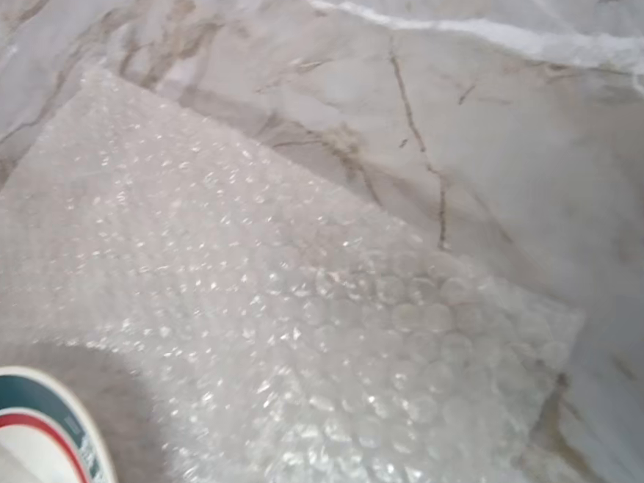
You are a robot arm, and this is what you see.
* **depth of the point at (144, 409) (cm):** 21.5
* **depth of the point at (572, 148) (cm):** 18.7
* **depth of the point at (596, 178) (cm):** 18.0
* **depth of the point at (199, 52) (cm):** 27.6
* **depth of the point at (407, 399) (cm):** 17.8
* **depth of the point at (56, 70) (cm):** 32.8
